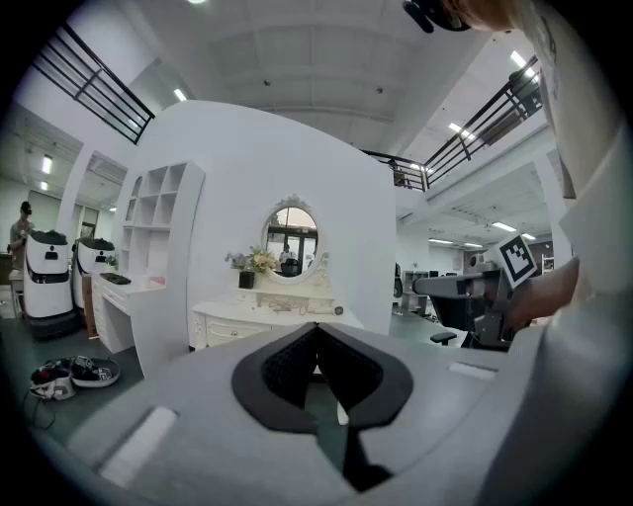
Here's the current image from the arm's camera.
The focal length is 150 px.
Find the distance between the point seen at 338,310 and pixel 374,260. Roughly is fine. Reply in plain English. It's about 23 inches.
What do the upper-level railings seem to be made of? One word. Metal
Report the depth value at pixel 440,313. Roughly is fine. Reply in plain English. It's 7 inches away.
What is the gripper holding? Nothing, it looks empty
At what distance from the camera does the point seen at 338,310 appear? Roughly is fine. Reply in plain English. I'd say 36 inches.
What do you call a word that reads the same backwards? A palindrome
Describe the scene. A wide fisheye view shows a bright, high-ceilinged indoor space with white walls and upper-level railings. A white vanity with an oval mirror and flowers stands against the wall, next to a tall white shelving unit with a desk. Black gripper jaws are in the foreground, shoes and white-and-black machines are on the left, and part of a person is on the right.
